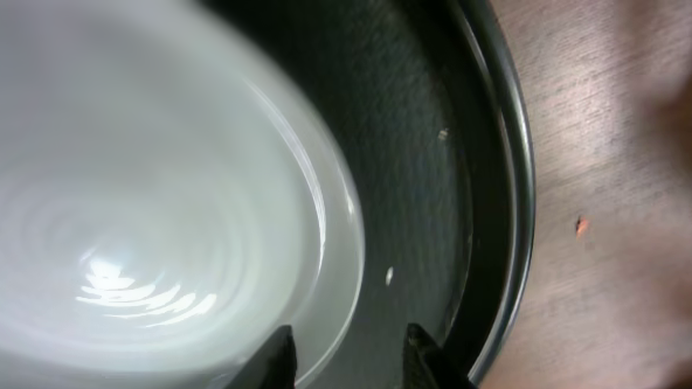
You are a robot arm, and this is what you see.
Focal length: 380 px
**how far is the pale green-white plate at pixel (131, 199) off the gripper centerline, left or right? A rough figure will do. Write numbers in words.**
Left eight centimetres.

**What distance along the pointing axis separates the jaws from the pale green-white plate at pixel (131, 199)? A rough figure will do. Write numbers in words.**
Five centimetres.

